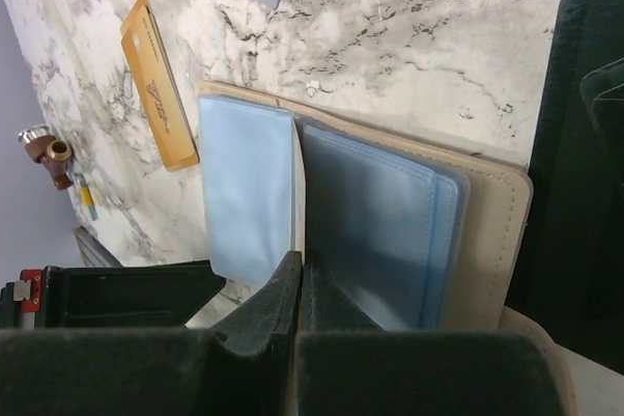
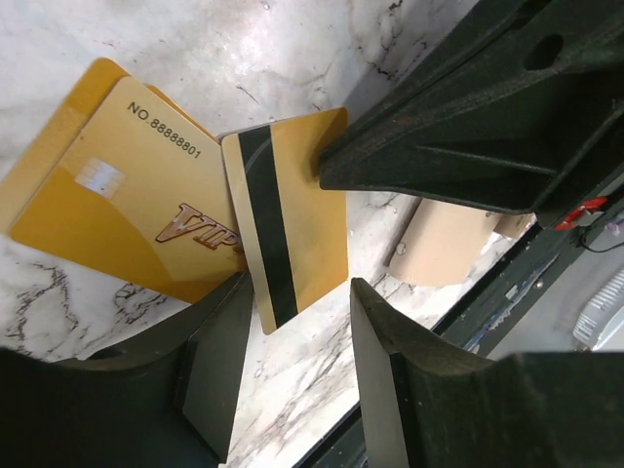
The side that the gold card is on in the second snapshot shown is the left.
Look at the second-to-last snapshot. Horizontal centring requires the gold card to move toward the right.
